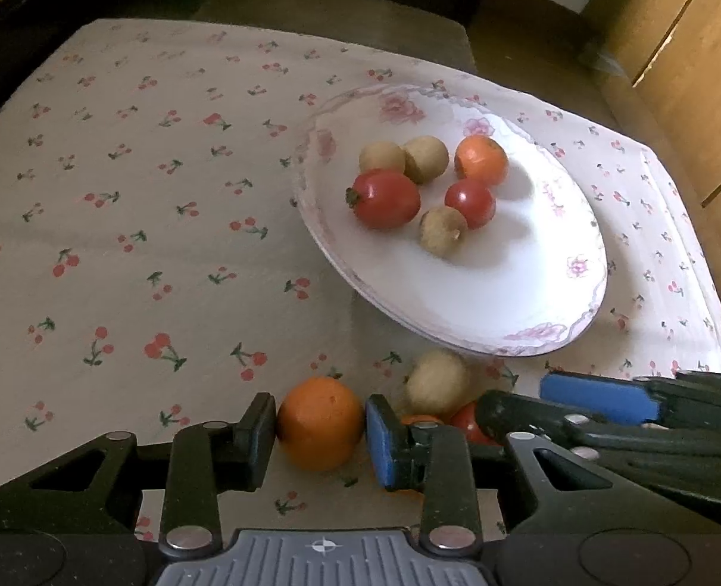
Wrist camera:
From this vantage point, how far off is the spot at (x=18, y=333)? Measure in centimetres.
around 15.6 cm
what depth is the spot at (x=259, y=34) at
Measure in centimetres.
around 31.4 cm
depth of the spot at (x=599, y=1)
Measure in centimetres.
around 103.2 cm
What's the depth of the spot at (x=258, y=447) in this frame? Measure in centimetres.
around 10.9 cm
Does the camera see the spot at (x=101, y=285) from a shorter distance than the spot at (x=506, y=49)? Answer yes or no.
yes
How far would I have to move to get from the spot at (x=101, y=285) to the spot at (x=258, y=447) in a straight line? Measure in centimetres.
around 12.5 cm
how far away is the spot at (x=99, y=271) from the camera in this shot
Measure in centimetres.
around 18.4 cm
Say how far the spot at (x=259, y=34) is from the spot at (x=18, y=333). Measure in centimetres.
around 28.9 cm
